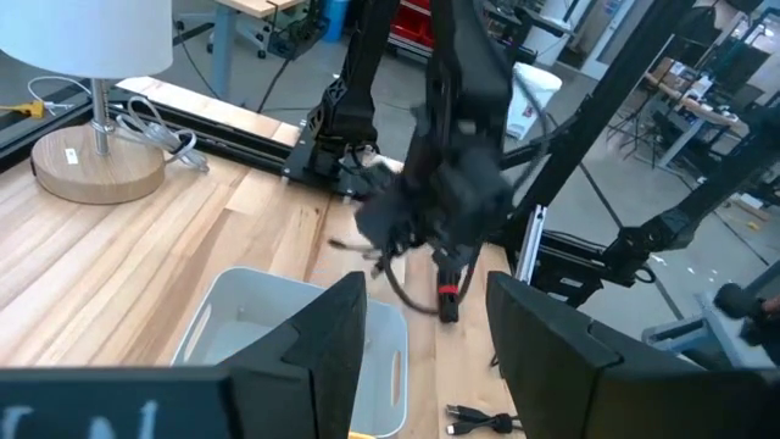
The lamp lies at roughly 38.1 cm from the camera.
The Euclidean distance from the gripper fingertips to the grey bin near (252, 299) is 35.1 cm.
Pointing the fingers straight at the lamp calls for a shift of 29.8 cm left and 9.3 cm up.
